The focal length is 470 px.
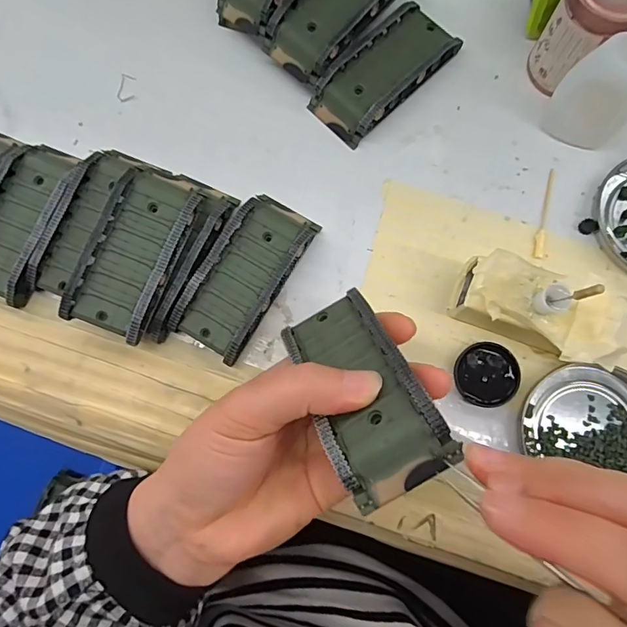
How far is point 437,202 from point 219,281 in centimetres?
14.1

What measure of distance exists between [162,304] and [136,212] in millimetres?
53

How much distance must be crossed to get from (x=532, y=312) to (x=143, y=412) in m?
0.218

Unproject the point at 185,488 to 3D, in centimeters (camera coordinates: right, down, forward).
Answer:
(-5.2, 7.1, 19.1)

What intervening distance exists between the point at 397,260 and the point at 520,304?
75 mm

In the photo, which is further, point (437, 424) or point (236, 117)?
point (236, 117)

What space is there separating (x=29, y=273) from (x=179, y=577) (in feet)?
0.618

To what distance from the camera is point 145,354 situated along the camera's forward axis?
272mm

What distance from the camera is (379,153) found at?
29.5 cm

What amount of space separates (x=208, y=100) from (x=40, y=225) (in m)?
0.131

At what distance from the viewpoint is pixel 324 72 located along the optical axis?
0.286 meters

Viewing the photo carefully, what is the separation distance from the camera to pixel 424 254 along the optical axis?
0.914ft

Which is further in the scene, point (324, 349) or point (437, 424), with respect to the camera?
point (324, 349)

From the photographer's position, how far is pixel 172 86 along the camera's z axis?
12.29 inches

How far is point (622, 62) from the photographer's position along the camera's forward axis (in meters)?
0.230

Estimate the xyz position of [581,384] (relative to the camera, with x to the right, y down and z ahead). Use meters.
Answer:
(0.154, 0.041, 0.262)

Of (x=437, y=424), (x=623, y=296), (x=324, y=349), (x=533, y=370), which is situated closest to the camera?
(x=437, y=424)

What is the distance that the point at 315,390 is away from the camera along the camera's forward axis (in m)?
0.178

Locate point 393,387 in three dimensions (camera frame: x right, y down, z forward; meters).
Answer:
(0.032, 0.029, 0.183)

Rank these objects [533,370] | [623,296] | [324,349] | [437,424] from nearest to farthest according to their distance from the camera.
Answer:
[437,424]
[324,349]
[623,296]
[533,370]

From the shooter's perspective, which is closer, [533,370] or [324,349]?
[324,349]

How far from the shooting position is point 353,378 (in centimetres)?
18.1

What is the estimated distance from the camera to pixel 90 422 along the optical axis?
0.266 metres
